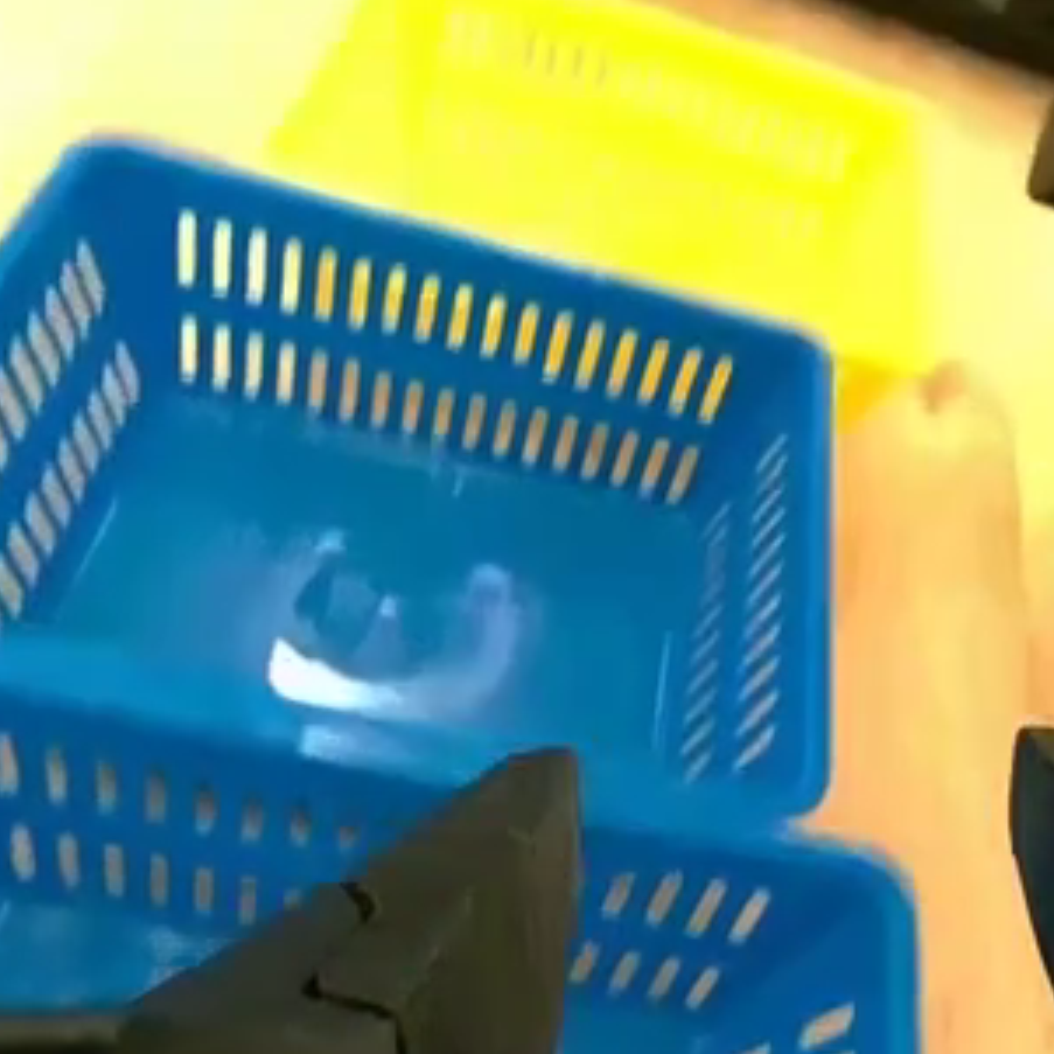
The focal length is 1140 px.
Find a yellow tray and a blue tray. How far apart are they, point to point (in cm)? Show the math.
Yellow tray: at (555, 120), depth ≈ 32.2 cm
Blue tray: at (320, 456), depth ≈ 25.7 cm
Offset across the image ≈ 11.2 cm
Depth offset = 32.2 - 25.7 = 6.5 cm
Total distance = √(offset across the image² + depth offset²) = √(11.2² + 6.5²) = 12.9 cm
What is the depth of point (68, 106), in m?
0.306
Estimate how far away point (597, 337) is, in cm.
24.7
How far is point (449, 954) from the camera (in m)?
0.066
